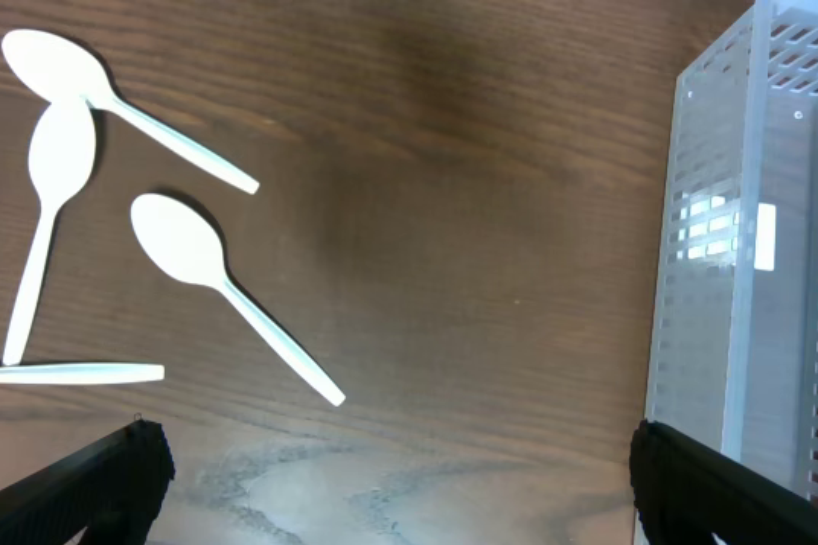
Along the approach direction, how far must the gripper still advance to reach the white spoon at pixel [178, 238]?
Answer:
About 205 millimetres.
